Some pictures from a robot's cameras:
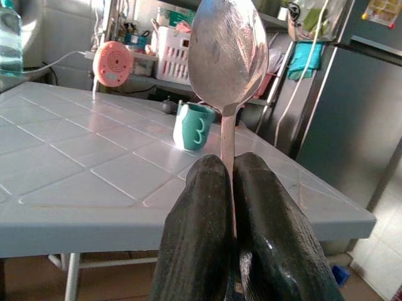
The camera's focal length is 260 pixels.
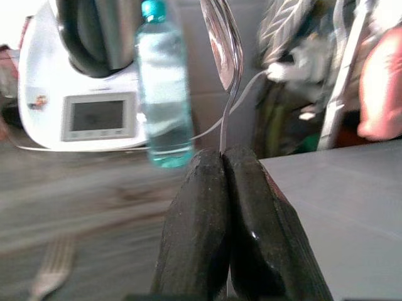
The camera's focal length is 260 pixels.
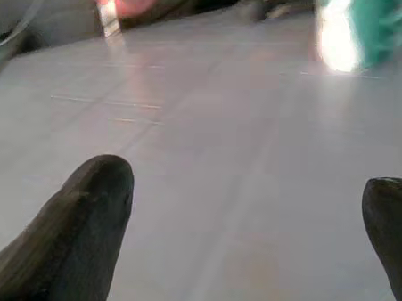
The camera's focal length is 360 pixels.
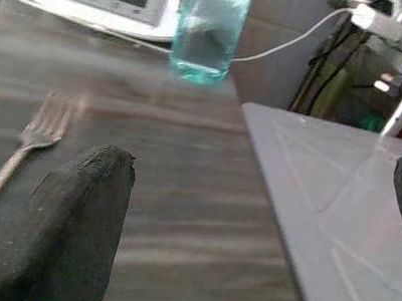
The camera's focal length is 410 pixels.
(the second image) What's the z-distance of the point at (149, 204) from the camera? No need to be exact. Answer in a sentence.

Its depth is about 32 cm.

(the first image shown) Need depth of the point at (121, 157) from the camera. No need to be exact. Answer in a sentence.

The depth is 46 cm.

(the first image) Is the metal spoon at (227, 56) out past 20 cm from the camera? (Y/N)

N.

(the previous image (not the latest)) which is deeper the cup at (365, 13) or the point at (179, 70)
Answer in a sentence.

I think the point at (179, 70).

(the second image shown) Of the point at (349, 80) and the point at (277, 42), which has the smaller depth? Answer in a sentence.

The point at (349, 80) is closer to the camera.

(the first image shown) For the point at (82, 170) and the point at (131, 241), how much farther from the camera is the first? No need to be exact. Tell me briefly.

Something like 7 cm.

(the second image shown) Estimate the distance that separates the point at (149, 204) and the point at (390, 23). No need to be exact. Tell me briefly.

39 cm or so.

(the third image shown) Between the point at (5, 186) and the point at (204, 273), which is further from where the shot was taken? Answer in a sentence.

My answer is the point at (5, 186).

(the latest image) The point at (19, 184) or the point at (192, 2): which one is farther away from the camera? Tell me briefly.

the point at (192, 2)

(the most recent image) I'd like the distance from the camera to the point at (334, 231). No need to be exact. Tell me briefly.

Close to 30 cm.

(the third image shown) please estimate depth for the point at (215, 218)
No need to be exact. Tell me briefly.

Depth: 21 cm.

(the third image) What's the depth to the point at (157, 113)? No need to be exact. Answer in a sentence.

The camera is 36 cm from the point at (157, 113).

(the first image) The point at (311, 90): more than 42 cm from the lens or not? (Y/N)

Y.

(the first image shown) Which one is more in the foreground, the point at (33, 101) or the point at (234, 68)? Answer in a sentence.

That's the point at (234, 68).

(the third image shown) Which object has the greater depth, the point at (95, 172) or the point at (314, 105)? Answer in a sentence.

The point at (314, 105), it's more distant.

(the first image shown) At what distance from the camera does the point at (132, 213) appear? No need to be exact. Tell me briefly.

About 32 cm from the camera.

